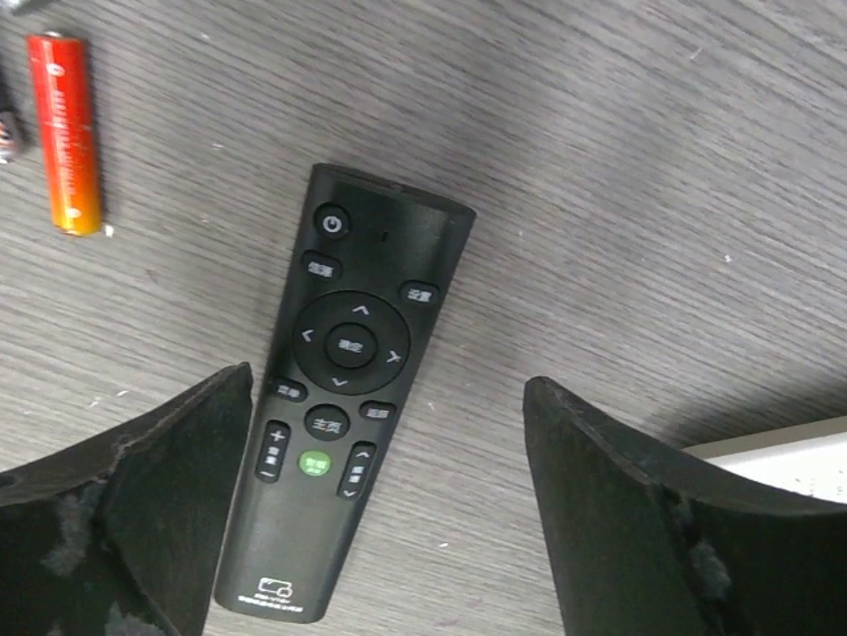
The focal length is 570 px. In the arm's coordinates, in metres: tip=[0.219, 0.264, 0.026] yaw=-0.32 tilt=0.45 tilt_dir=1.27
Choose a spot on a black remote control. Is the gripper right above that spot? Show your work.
Black remote control: at (383, 231)
Going straight down, the gripper lands at: (384, 384)
Offset right in the picture: about -0.001 m
Offset up in the picture: about 0.041 m
Picture right, in the arm's axes = (cos(yaw), sin(yaw)) = (cos(-0.32), sin(-0.32)) = (0.949, -0.315)
Picture up, in the arm's axes = (-sin(yaw), cos(yaw)) = (0.315, 0.949)
Move = offset right * picture right + offset up * picture up = -0.001 * (0.949, -0.315) + 0.041 * (0.315, 0.949) = (0.012, 0.039) m
Target = tip + move = (0.219, 0.264) + (0.012, 0.039) = (0.231, 0.303) m
Length of the move = sqrt(0.012^2 + 0.039^2) = 0.041 m
Lined up (within 0.02 m)? 0.041 >= 0.02, so no
